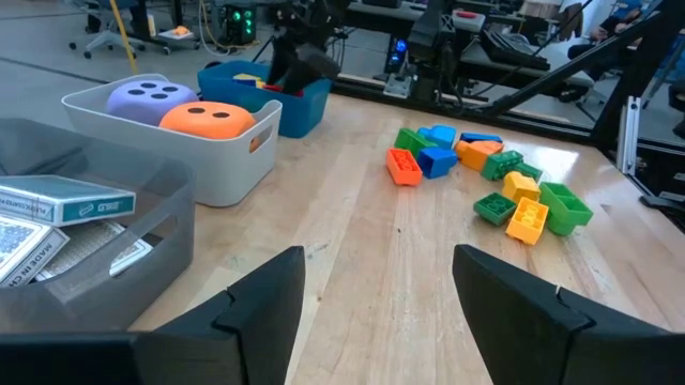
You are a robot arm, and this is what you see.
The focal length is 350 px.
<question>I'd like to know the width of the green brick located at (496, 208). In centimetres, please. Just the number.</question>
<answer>4.0</answer>
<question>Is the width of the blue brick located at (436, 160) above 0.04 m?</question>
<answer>yes</answer>
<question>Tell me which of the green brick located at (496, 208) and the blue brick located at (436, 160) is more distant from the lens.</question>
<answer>blue brick</answer>
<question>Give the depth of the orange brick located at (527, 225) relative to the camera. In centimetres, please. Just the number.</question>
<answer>38.3</answer>
